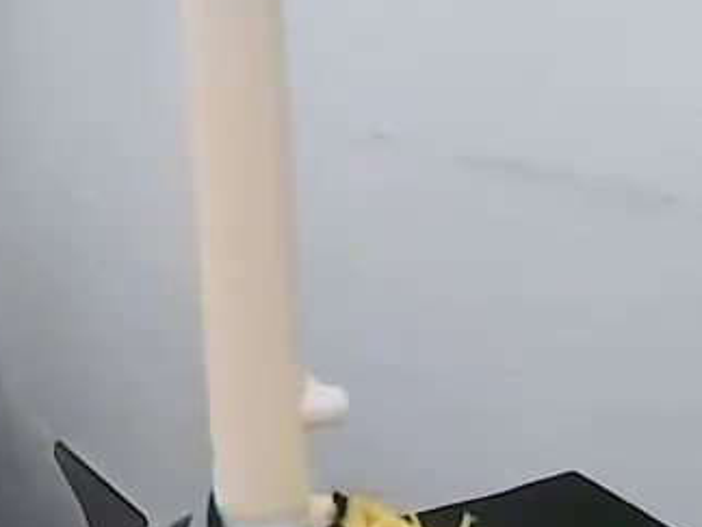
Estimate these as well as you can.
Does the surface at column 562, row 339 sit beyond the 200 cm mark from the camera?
no
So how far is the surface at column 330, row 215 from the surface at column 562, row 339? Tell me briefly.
28.8 cm
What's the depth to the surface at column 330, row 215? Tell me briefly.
About 100.3 cm.
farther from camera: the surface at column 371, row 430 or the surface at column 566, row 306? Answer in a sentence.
That's the surface at column 371, row 430.
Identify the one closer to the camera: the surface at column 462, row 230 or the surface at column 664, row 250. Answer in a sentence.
The surface at column 664, row 250 is closer.
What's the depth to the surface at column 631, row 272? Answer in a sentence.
I'd estimate 77.7 cm.
